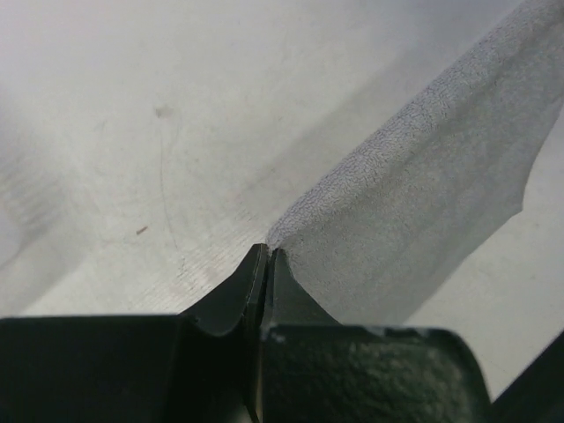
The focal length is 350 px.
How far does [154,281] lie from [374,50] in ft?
1.149

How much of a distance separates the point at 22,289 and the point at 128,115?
197 millimetres

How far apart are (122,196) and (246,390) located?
0.325m

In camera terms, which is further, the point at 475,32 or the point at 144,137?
the point at 475,32

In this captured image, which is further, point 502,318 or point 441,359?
point 502,318

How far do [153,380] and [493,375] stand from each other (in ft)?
1.328

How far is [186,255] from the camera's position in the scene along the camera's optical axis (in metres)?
0.340

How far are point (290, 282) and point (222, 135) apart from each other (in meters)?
0.292

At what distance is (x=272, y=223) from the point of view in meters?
0.353

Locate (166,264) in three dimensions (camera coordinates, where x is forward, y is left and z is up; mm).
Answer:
(337, 111, -48)

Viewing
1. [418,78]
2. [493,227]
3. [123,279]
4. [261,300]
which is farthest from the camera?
[418,78]

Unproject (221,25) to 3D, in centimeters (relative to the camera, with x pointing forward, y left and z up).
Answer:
(39.1, 6.7, 21.7)

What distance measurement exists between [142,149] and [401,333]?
36.8cm

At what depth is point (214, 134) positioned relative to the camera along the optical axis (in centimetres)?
36.6

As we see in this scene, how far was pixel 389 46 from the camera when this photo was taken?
0.402 metres

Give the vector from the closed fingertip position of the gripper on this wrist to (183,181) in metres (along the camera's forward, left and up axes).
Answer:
(0.205, 0.093, 0.052)

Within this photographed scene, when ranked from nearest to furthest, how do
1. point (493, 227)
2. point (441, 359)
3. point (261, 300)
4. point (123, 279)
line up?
point (441, 359) → point (261, 300) → point (123, 279) → point (493, 227)

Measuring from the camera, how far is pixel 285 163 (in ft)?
1.198

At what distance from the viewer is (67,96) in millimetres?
362

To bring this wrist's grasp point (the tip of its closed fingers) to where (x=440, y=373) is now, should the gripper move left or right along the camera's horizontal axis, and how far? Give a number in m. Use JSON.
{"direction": "right", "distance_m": 0.019}

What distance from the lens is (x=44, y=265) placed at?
32.8 centimetres

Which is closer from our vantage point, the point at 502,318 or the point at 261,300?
the point at 261,300

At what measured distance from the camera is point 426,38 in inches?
16.04

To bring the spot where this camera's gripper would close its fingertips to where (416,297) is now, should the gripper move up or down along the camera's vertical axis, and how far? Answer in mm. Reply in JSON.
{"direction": "down", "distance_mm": 63}

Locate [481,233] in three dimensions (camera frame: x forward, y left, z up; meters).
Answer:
(0.350, -0.205, -0.019)

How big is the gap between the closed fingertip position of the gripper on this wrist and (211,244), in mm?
205

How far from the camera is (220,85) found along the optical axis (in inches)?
14.84
